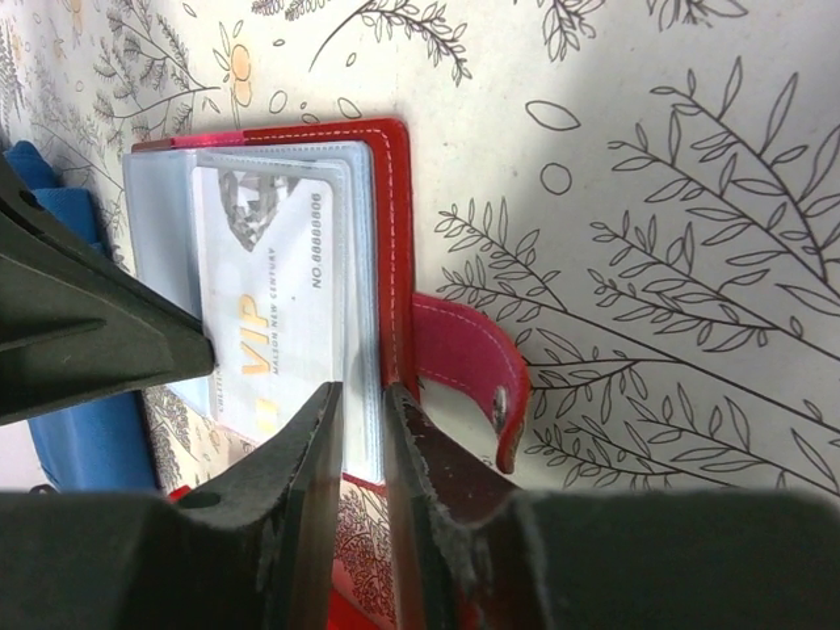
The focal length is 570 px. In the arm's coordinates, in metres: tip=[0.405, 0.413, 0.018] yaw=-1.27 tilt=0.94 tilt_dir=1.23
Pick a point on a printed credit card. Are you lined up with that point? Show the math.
Printed credit card: at (260, 210)
Spot straight below the gripper: (371, 387)
Gap right in the picture ~ -0.042 m
Gap up in the picture ~ 0.042 m
Picture right, in the arm's axes = (cos(yaw), sin(yaw)) = (cos(-1.27), sin(-1.27)) = (0.296, -0.955)
Picture up, in the arm's axes = (-sin(yaw), cos(yaw)) = (0.955, 0.296)
Move = gap right * picture right + gap up * picture up = -0.042 * (0.296, -0.955) + 0.042 * (0.955, 0.296) = (0.028, 0.053) m
New position = tip + move = (0.405, 0.413) + (0.028, 0.053) = (0.433, 0.466) m
Distance to move = sqrt(0.028**2 + 0.053**2) = 0.060 m
Lined up (within 0.02 m)? 0.060 >= 0.02, so no
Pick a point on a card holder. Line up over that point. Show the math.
Card holder: at (442, 344)
Spot straight below the gripper: (371, 387)
Gap right in the picture ~ 0.019 m
Gap up in the picture ~ 0.017 m
Picture right, in the arm's axes = (cos(yaw), sin(yaw)) = (cos(-1.27), sin(-1.27)) = (0.296, -0.955)
Picture up, in the arm's axes = (-sin(yaw), cos(yaw)) = (0.955, 0.296)
Move = gap right * picture right + gap up * picture up = 0.019 * (0.296, -0.955) + 0.017 * (0.955, 0.296) = (0.022, -0.013) m
New position = tip + move = (0.405, 0.413) + (0.022, -0.013) = (0.427, 0.400) m
Distance to move = sqrt(0.022**2 + (-0.013)**2) = 0.026 m
Lined up already (within 0.02 m)? 0.026 >= 0.02, so no
